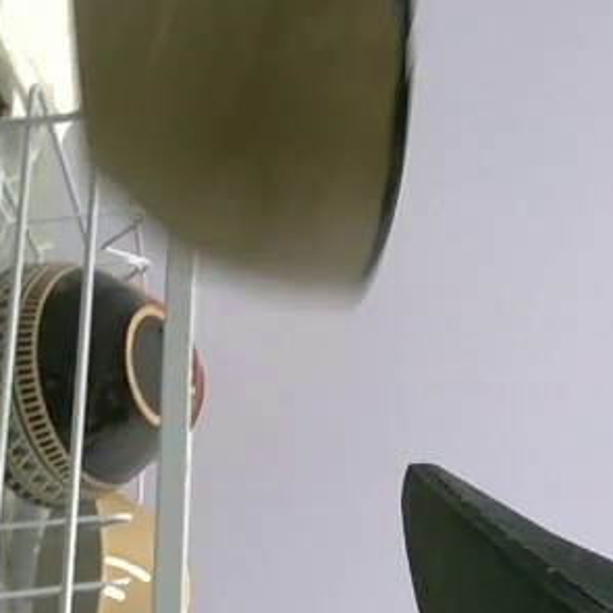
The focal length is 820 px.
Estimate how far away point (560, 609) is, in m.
0.083
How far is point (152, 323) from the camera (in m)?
0.353
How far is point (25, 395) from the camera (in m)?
0.325
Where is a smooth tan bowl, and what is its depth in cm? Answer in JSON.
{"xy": [242, 9], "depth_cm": 14.2}
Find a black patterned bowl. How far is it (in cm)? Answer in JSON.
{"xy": [121, 445], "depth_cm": 34.1}
